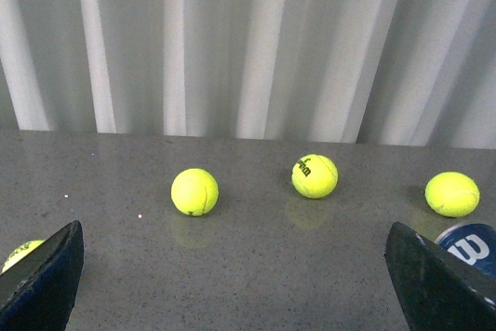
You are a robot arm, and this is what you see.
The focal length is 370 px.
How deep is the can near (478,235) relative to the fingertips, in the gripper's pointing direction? About 6.5 in, forward only.
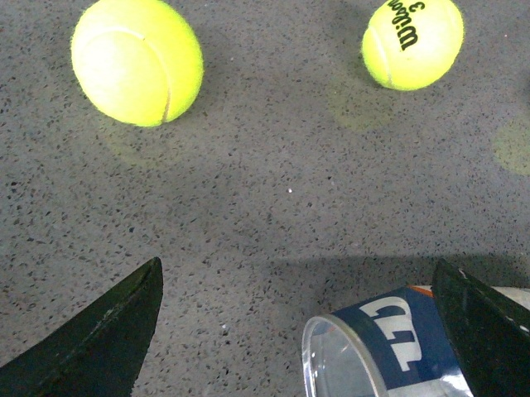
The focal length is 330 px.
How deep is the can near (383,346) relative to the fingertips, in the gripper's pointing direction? About 0.5 in, forward only.
